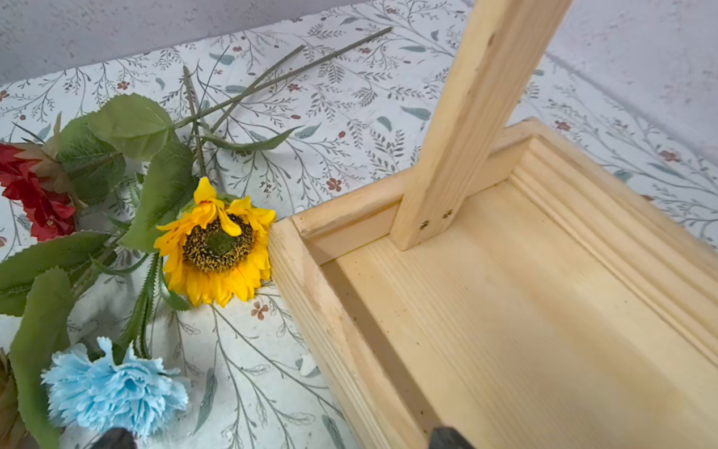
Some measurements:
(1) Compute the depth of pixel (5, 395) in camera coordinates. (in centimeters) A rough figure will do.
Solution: 14cm
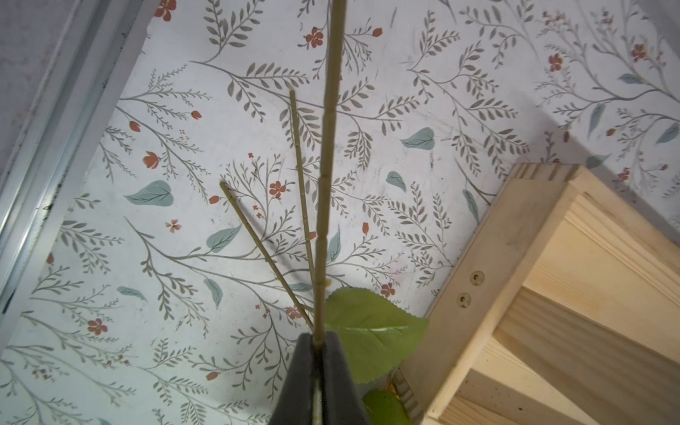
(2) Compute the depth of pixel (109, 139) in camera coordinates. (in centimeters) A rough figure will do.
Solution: 18cm
